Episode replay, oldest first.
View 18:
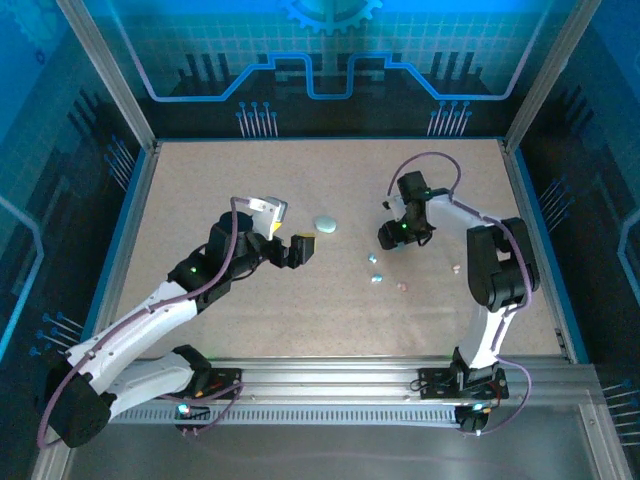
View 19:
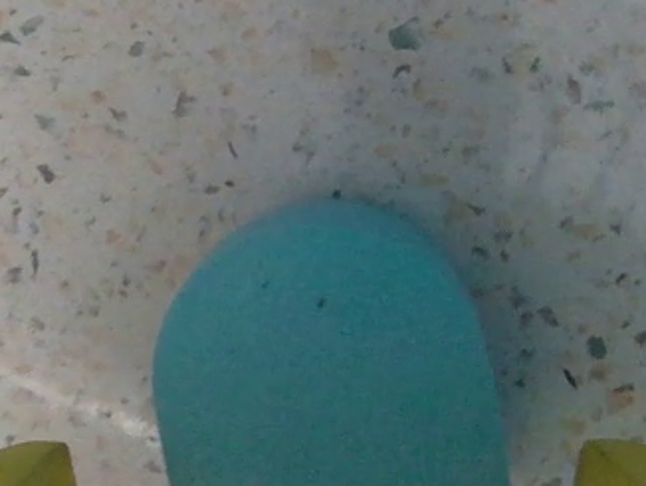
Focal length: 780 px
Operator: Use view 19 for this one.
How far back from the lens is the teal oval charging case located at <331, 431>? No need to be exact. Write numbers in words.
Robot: Eighty-nine millimetres.
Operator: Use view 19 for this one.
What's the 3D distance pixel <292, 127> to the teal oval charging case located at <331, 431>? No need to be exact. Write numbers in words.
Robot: Forty-one millimetres.
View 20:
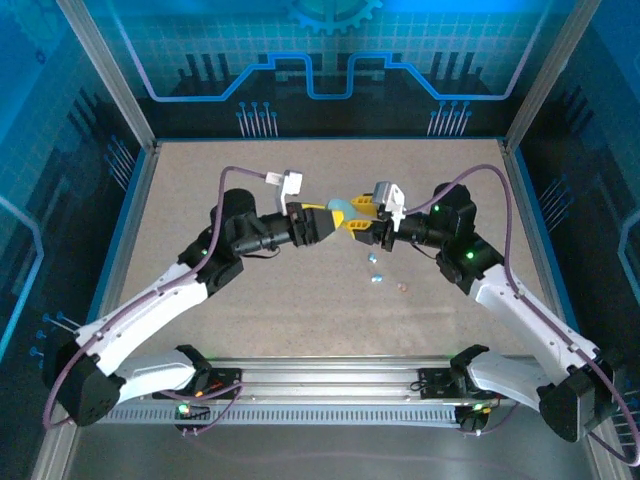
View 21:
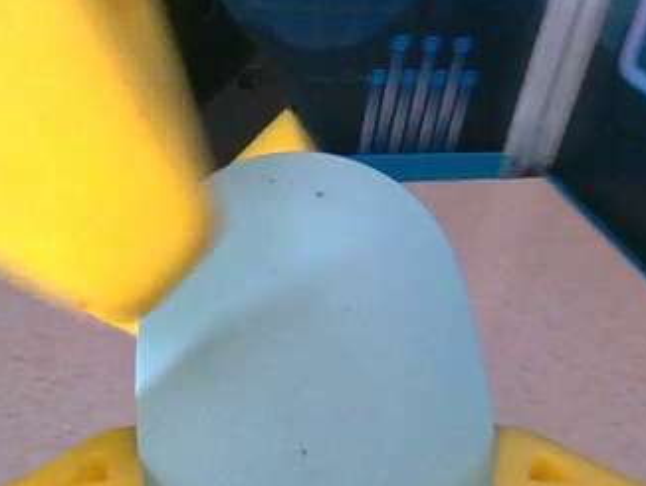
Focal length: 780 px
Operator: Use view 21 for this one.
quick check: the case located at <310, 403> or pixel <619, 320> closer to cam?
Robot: The case located at <310, 403>.
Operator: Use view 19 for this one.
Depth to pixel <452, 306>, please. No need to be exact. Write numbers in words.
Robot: Ninety-one millimetres.
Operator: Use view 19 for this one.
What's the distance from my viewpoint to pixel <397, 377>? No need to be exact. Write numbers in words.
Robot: Eighty-nine millimetres.
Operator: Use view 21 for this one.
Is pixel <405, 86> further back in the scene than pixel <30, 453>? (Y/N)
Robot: Y.
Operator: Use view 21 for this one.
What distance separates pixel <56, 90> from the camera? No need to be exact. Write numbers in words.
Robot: Seventy-two millimetres.
